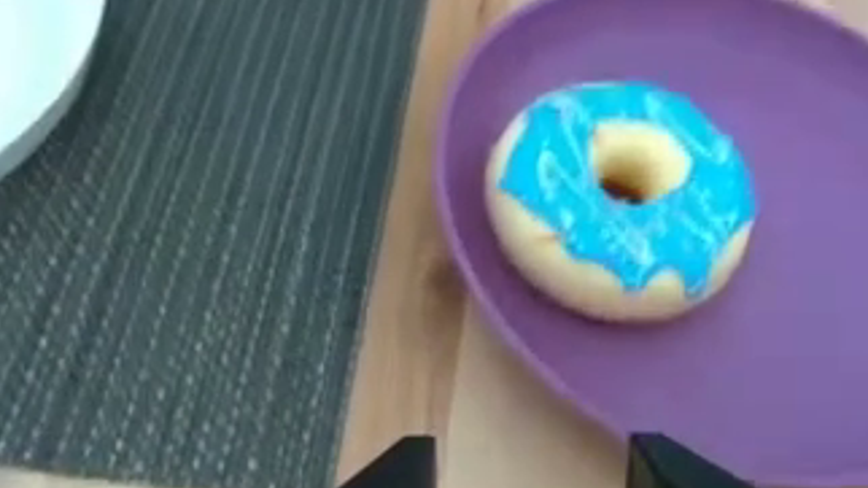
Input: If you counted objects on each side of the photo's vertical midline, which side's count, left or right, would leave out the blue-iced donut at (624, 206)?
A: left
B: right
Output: A
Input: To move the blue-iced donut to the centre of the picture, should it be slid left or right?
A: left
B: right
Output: A
